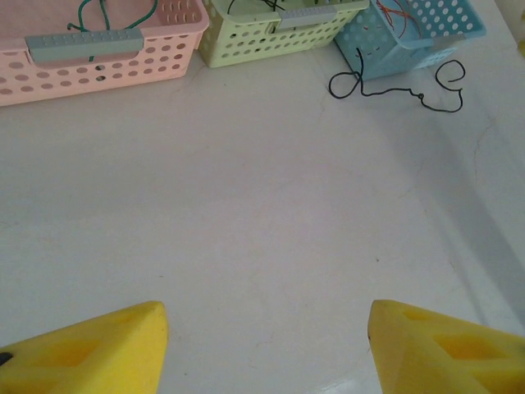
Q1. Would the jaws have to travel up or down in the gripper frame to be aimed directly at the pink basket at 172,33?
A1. Up

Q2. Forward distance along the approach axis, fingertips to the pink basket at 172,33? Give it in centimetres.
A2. 23.2 cm

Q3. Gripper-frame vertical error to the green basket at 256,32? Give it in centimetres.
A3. 8.1 cm up

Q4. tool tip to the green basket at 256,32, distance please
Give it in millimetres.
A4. 320 mm

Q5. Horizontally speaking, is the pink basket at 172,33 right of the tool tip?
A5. No

